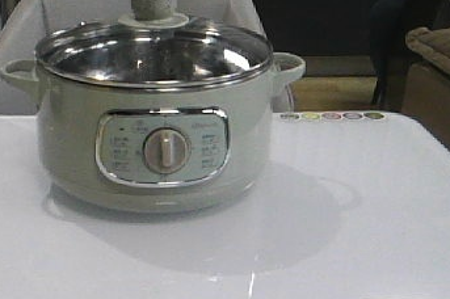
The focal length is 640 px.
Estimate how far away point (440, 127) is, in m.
1.509
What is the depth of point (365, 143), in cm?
79.5
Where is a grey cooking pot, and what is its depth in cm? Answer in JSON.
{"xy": [152, 99], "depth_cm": 55.6}
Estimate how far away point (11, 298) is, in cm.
52.3
